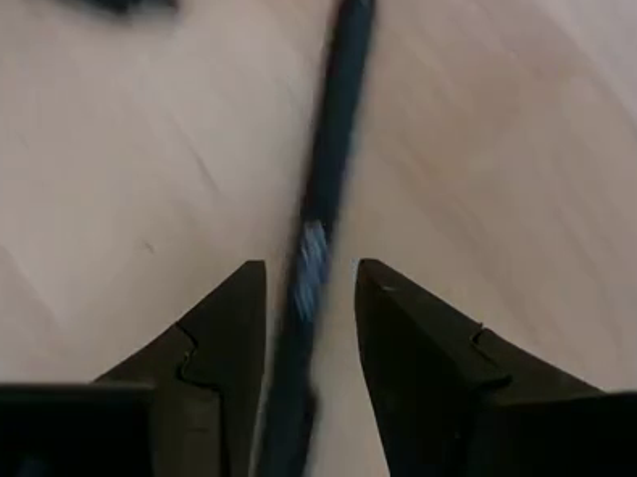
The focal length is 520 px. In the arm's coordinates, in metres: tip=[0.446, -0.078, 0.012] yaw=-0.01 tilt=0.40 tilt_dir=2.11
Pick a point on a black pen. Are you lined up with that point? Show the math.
Black pen: at (321, 187)
Where the gripper would land: (319, 276)
Offset right in the picture ~ 0.001 m
Offset up in the picture ~ 0.020 m
Picture right, in the arm's axes = (cos(yaw), sin(yaw)) = (cos(-0.01), sin(-0.01)) = (1.000, -0.010)
Picture up, in the arm's axes = (-sin(yaw), cos(yaw)) = (0.010, 1.000)
Move = offset right * picture right + offset up * picture up = 0.001 * (1.000, -0.010) + 0.020 * (0.010, 1.000) = (0.001, 0.020) m
New position = tip + move = (0.446, -0.078) + (0.001, 0.020) = (0.447, -0.058) m
Distance to move = sqrt(0.001**2 + 0.020**2) = 0.02002 m
Lined up (within 0.02 m)? 0.02002 >= 0.02, so no
